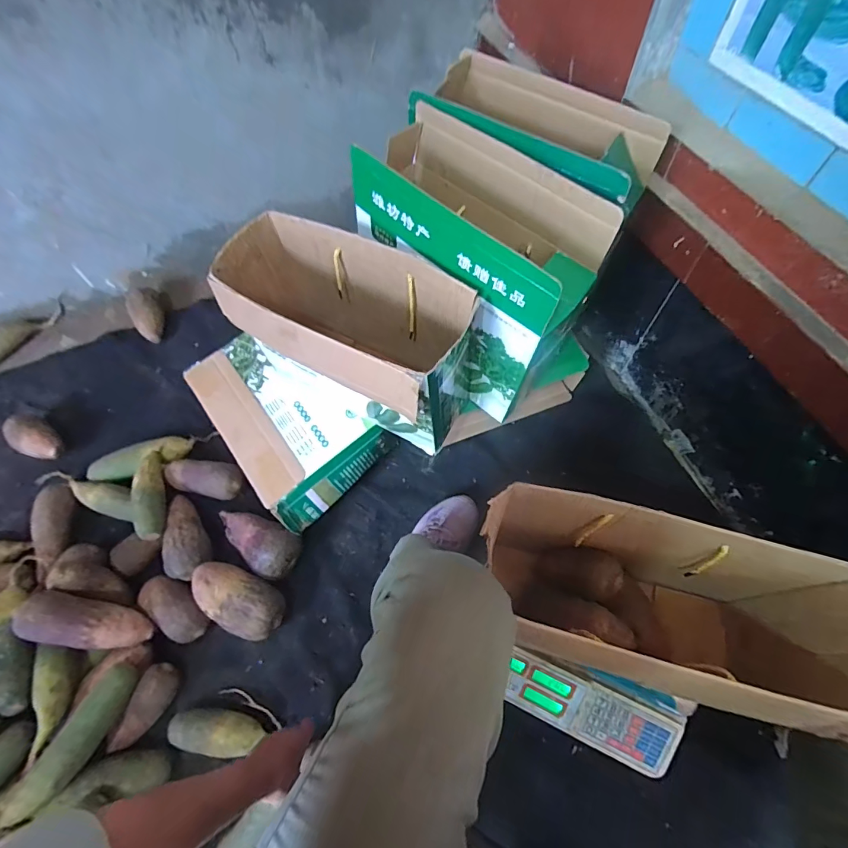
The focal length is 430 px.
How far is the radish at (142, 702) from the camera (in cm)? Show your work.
Edges: (169, 663), (121, 751)
Physical size ~ 15.6 cm
Size in pixels = sqrt((169 - 121)**2 + (751 - 663)**2) = 100 px
Depth = focal length * physical size / size in pixels = 430 * 15.6 / 100 = 67.1 cm
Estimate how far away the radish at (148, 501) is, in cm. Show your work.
Edges: (150, 450), (154, 540)
Physical size ~ 16.6 cm
Size in pixels = sqrt((154 - 150)**2 + (540 - 450)**2) = 90 px
Depth = focal length * physical size / size in pixels = 430 * 16.6 / 90 = 79.3 cm
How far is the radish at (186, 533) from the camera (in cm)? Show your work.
Edges: (184, 496), (184, 581)
Physical size ~ 15.5 cm
Size in pixels = 581 - 496 = 85 px
Depth = focal length * physical size / size in pixels = 430 * 15.5 / 85 = 78.4 cm
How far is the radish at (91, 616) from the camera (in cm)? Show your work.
Edges: (13, 613), (153, 633)
Physical size ~ 21.7 cm
Size in pixels = sqrt((153 - 13)**2 + (633 - 613)**2) = 141 px
Depth = focal length * physical size / size in pixels = 430 * 21.7 / 141 = 66.2 cm
